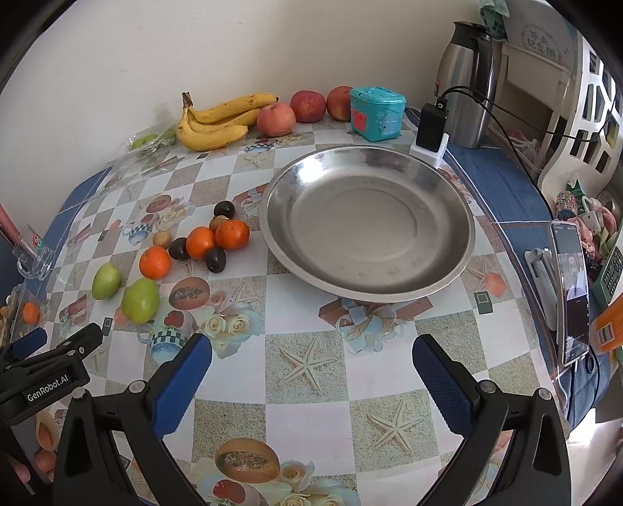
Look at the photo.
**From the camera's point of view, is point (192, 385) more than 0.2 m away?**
No.

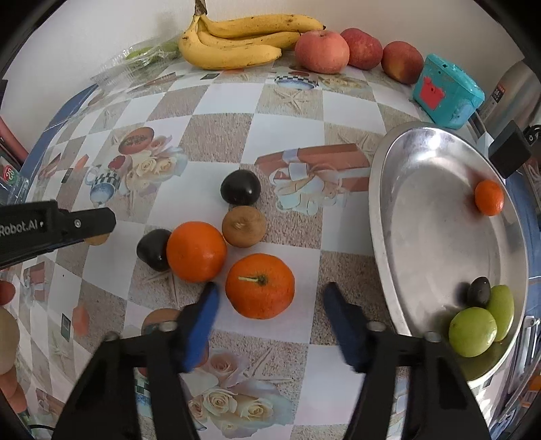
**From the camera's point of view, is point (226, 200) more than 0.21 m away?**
No.

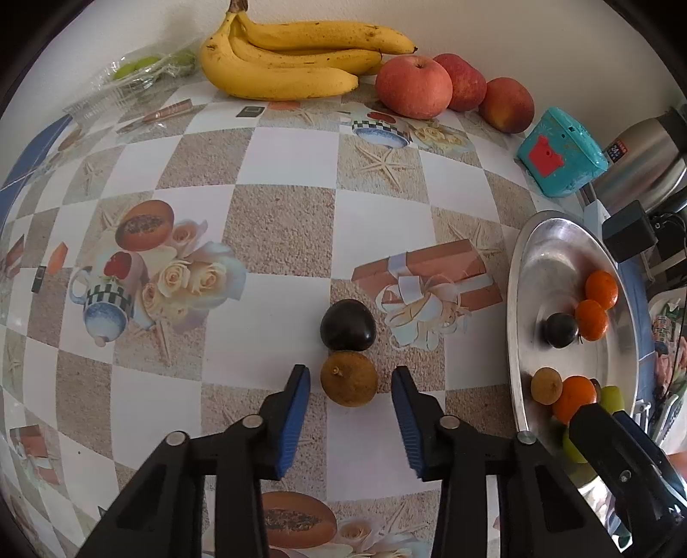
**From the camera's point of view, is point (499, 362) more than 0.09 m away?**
Yes.

